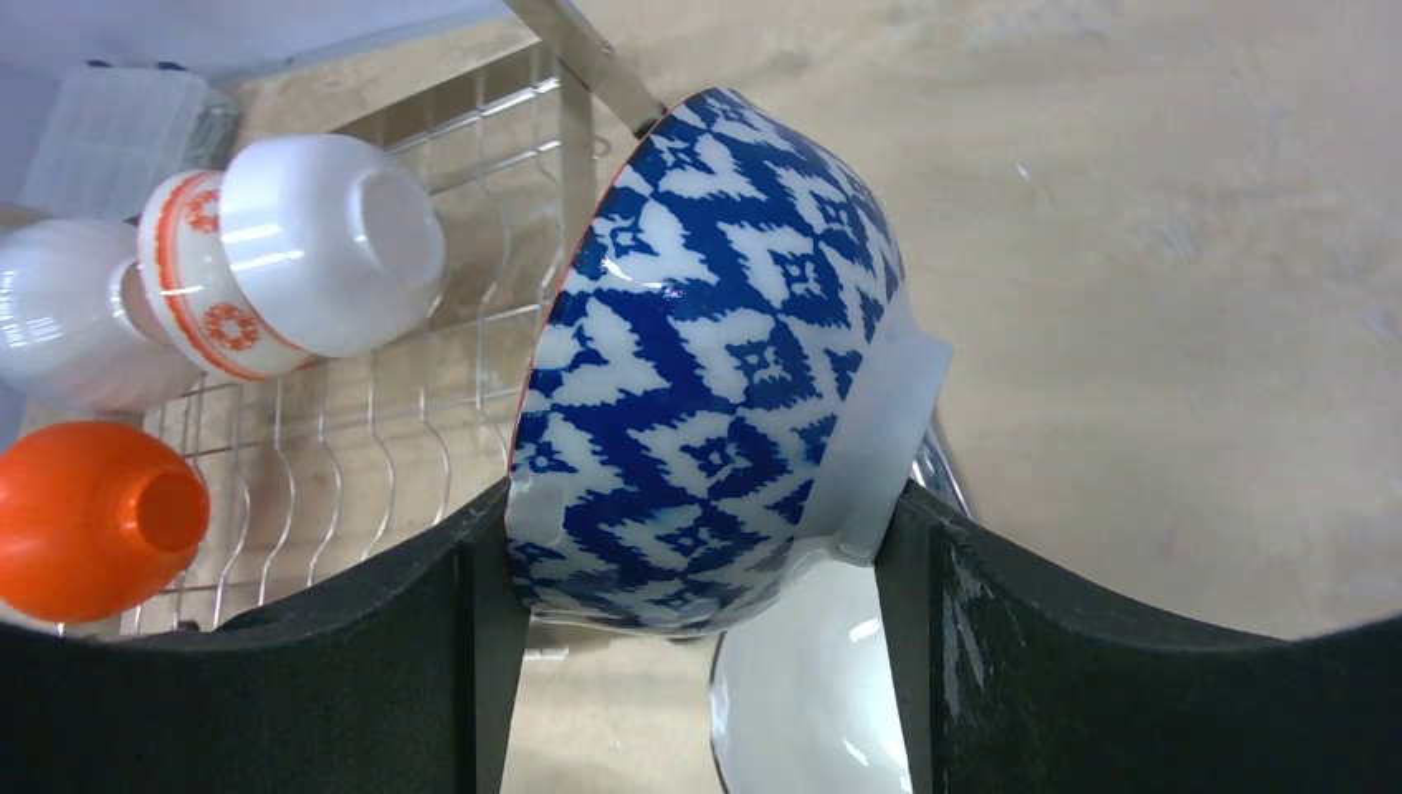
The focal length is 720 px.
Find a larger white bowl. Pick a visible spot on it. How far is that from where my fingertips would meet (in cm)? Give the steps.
Where the fingertips would meet: at (706, 482), depth: about 15.0 cm
Larger white bowl: at (90, 356), depth: about 38.5 cm
Forward = object depth - fingertip depth = 38.5 - 15.0 = 23.5 cm
Right of the fingertips: about -33.7 cm
Down from the fingertips: about -4.4 cm
Straight-line distance = sqrt(forward^2 + right^2 + down^2) = sqrt(23.5^2 + (-33.7)^2 + (-4.4)^2) = 41.3 cm
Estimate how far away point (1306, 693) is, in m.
0.04
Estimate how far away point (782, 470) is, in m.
0.10
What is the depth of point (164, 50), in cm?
57.9
